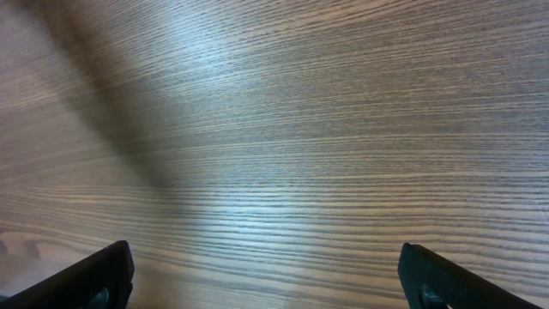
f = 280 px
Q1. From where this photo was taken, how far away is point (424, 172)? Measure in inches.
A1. The camera is 8.4 in from point (424, 172).

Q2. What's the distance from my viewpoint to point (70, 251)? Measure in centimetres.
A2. It's roughly 47.0 cm from the lens.

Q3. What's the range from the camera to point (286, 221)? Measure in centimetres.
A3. About 27.8 cm from the camera.

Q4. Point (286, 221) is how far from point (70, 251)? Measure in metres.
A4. My estimate is 0.419 m.

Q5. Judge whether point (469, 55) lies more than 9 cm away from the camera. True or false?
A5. true

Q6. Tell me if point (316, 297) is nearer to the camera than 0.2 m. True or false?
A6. false

